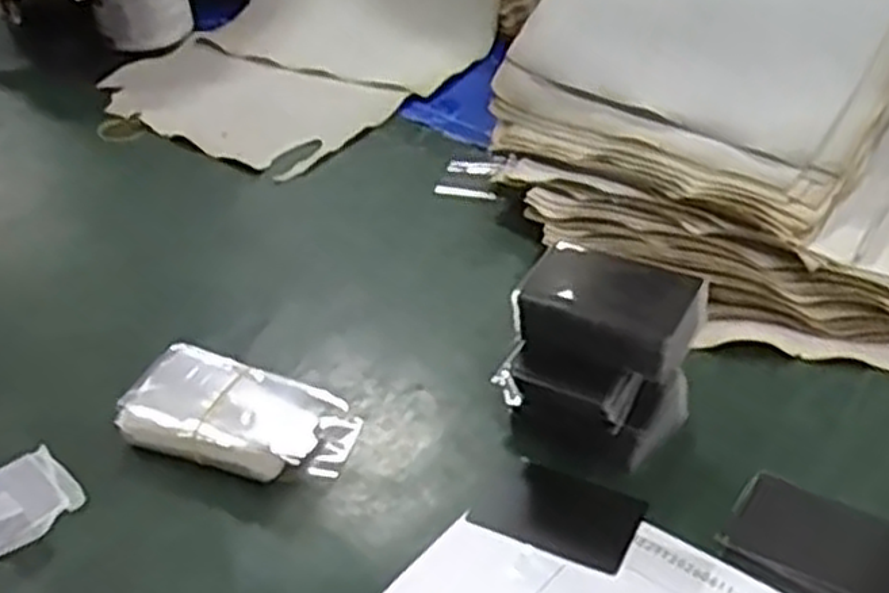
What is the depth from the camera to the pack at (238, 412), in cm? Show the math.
Edges: (130, 388), (351, 450)
Real size parallel to the image plane ≈ 13.3 cm
Size in pixels = √((351 − 130)² + (450 − 388)²) = 230 px
Focal length ≈ 970 px
Distance from the camera = focal length × real size / size in pixels = 970 × 13.3 / 230 = 56.1 cm
